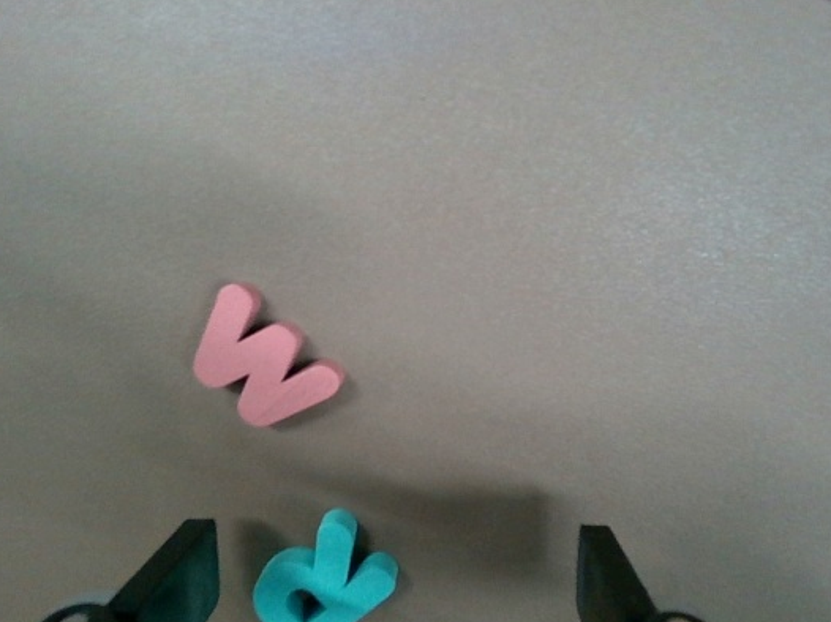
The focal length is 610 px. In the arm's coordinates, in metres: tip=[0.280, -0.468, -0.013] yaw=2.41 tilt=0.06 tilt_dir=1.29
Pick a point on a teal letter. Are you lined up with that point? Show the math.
Teal letter: at (323, 586)
Going straight down, the gripper lands at: (399, 555)
Error right in the image ≈ -0.019 m
Error up in the image ≈ -0.003 m
Image right, in the arm's axes = (cos(yaw), sin(yaw)) = (cos(2.41), sin(2.41)) = (-0.744, 0.668)
Image up, in the arm's axes = (-sin(yaw), cos(yaw)) = (-0.668, -0.744)
Move = error right × image right + error up × image up = -0.019 × (-0.744, 0.668) + (-0.003) × (-0.668, -0.744) = (0.016, -0.010) m
New position = tip + move = (0.280, -0.468) + (0.016, -0.010) = (0.296, -0.478) m
Length of the move = √(0.016² + (-0.010)²) = 0.019 m
Lined up (within 0.02 m)? 0.019 < 0.02, so yes
